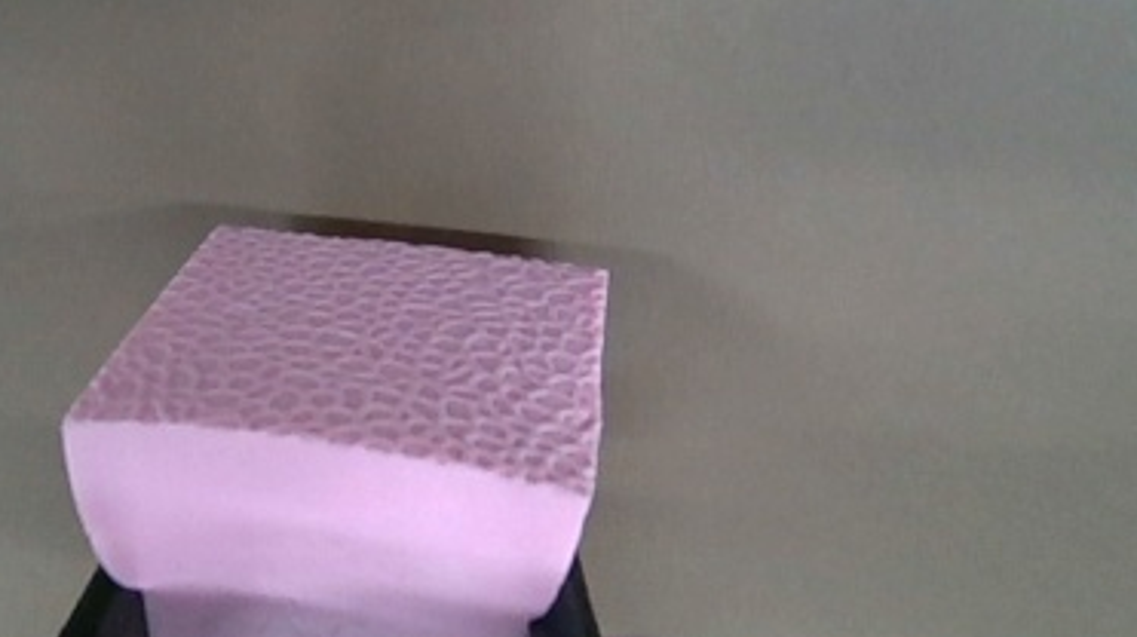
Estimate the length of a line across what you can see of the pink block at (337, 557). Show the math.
Physical span ≈ 5.3 cm
Edge pixels: (91, 533), (558, 580)
Span in the image = √((558 - 91)² + (580 - 533)²) = 469 px
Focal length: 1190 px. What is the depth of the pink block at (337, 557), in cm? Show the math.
Depth = focal length × physical span / span in the image = 1190 × 5.3 / 469 = 13.4 cm
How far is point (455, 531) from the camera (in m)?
0.131
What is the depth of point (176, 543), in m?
0.134
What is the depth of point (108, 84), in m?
0.194
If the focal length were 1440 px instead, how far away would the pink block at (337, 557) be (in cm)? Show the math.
Depth = focal length × physical span / span in the image = 1440 × 5.3 / 469 = 16.3 cm
